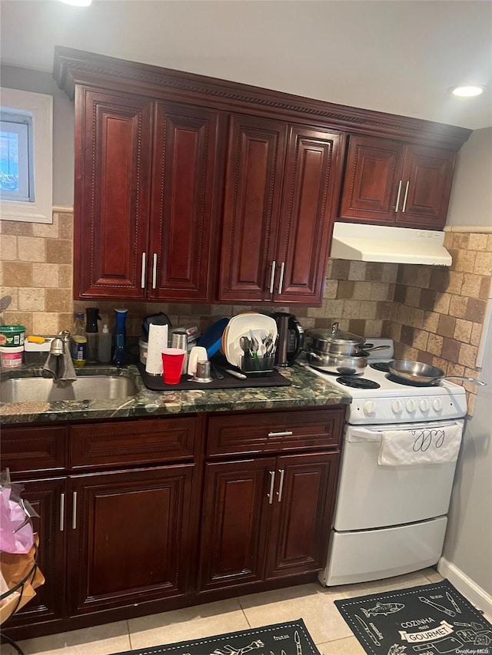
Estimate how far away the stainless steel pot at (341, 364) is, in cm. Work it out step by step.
Endpoints: (307, 360), (367, 365)
Actual size ≈ 32.9 cm
Size in pixels = sqrt((367 - 307)^2 + (365 - 360)^2) = 60 px
Focal length ≈ 460 px
Depth = focal length * actual size / size in pixels = 460 * 32.9 / 60 = 252.2 cm
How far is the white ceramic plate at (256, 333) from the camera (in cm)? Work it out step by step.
Endpoints: (221, 339), (276, 339)
Actual size ≈ 28.1 cm
Size in pixels = 276 - 221 = 55 px
Depth = focal length * actual size / size in pixels = 460 * 28.1 / 55 = 235.0 cm
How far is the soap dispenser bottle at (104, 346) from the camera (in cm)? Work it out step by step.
Endpoints: (105, 323), (104, 363)
Actual size ≈ 20.0 cm
Size in pixels = sqrt((105 - 104)^2 + (363 - 323)^2) = 40 px
Depth = focal length * actual size / size in pixels = 460 * 20.0 / 40 = 230.0 cm
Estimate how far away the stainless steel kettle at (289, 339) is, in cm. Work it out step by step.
Endpoints: (284, 312), (290, 365)
Actual size ≈ 29.6 cm
Size in pixels = sqrt((290 - 284)^2 + (365 - 312)^2) = 53 px
Depth = focal length * actual size / size in pixels = 460 * 29.6 / 53 = 256.9 cm
